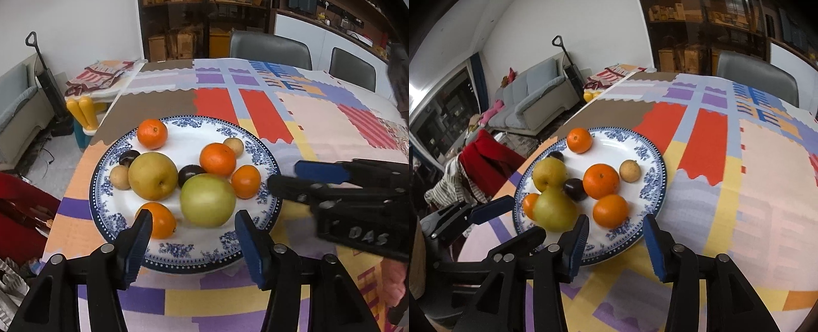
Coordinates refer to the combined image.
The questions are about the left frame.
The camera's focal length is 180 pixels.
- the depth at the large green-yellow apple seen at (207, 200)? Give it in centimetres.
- 14.1 cm.
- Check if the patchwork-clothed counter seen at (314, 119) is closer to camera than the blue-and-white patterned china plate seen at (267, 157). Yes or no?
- No.
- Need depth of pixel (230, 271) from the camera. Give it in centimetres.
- 14.3 cm.
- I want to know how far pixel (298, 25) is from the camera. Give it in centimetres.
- 78.9 cm.
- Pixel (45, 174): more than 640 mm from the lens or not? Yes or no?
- Yes.
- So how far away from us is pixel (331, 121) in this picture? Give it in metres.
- 0.316 m.
